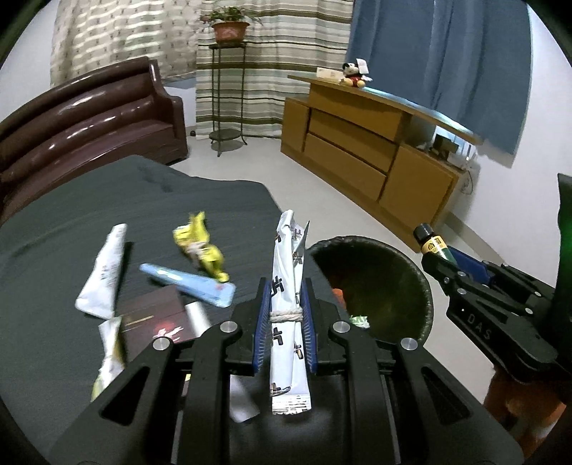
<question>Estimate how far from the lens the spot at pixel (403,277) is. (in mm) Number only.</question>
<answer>337</answer>
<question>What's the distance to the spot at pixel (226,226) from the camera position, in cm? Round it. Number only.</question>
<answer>23</answer>
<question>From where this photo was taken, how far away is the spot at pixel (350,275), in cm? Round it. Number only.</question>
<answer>41</answer>
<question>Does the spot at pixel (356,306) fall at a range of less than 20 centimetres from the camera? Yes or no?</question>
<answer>No.</answer>
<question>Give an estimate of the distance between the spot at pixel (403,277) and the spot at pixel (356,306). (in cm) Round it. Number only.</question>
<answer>12</answer>
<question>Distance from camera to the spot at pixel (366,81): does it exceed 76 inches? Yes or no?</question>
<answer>No.</answer>
